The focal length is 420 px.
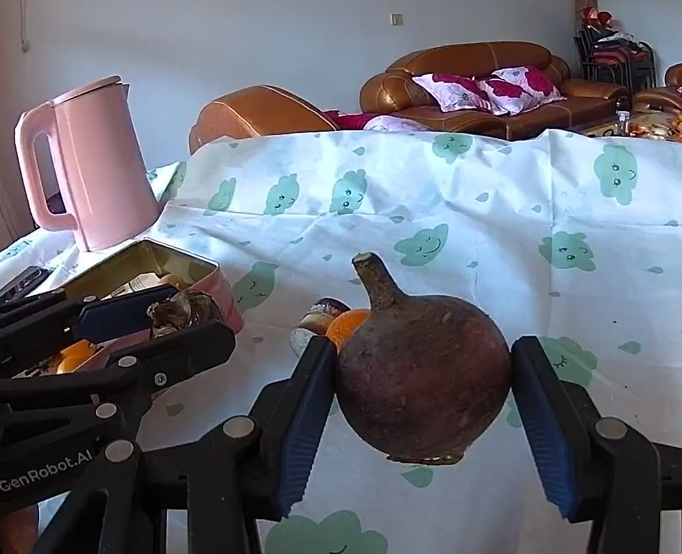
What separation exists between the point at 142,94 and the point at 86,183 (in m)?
2.056

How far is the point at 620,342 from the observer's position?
0.663 ft

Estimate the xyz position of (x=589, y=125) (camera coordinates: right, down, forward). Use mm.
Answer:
(1763, -1080, 2498)

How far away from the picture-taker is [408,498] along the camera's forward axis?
164mm

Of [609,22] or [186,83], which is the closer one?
[186,83]

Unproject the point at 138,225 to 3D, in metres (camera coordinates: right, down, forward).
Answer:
(-0.282, -0.062, 0.530)

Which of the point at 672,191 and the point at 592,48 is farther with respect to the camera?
the point at 592,48

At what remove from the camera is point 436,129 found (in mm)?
2046

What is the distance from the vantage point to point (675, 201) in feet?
0.946

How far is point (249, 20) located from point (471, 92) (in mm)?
1466

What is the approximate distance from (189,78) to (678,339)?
260.3 cm

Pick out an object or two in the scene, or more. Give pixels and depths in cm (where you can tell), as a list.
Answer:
- white cloth [622, 326]: 21.3 cm
- pink kettle [87, 170]: 47.3 cm
- tin [197, 269]

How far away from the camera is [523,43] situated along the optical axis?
9.646 feet

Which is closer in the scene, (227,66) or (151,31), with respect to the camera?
(151,31)

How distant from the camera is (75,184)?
47.4 centimetres

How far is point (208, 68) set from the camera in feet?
7.320

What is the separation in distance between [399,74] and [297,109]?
4.729ft

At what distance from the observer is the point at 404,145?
44.2cm
